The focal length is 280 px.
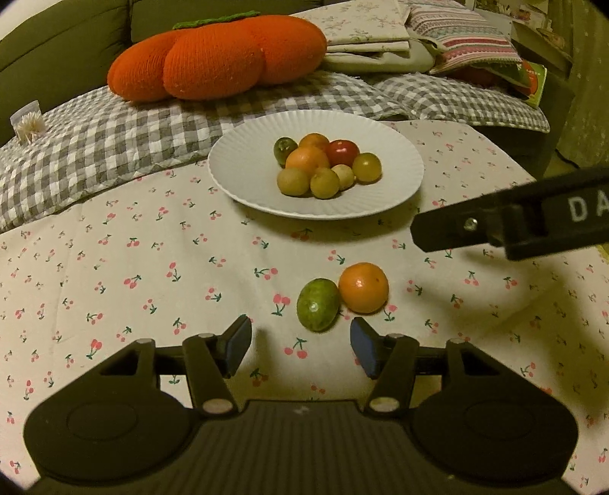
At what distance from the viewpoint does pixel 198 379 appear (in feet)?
0.235

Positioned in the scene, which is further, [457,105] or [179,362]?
[457,105]

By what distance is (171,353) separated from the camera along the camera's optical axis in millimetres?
92

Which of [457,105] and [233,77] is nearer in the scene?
[233,77]

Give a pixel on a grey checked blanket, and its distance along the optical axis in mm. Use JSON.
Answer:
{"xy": [95, 144], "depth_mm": 275}

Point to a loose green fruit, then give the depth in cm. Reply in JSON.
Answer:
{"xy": [318, 304], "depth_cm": 17.4}

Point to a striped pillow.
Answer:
(461,34)

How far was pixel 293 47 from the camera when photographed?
0.982ft

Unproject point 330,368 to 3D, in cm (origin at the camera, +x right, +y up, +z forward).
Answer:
(1.9, -7.0, 16.7)

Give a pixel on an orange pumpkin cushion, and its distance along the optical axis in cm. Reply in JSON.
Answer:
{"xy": [213, 57], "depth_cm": 26.2}

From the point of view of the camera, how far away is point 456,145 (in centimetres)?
35.6

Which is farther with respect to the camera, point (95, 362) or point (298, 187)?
point (298, 187)

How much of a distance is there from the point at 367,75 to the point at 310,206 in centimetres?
47.6

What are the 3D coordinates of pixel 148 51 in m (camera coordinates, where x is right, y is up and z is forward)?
(-0.197, 0.263, 0.255)

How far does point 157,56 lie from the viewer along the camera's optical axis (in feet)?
0.845

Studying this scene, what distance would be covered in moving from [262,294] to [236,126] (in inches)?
8.28

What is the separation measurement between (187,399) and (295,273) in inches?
4.72

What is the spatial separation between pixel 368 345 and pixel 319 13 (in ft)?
2.483

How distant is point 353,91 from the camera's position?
0.388 metres

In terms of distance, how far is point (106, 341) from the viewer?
0.563ft

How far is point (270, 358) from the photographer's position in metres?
0.170

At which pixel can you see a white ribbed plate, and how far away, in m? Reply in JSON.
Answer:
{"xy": [243, 167], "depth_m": 0.270}
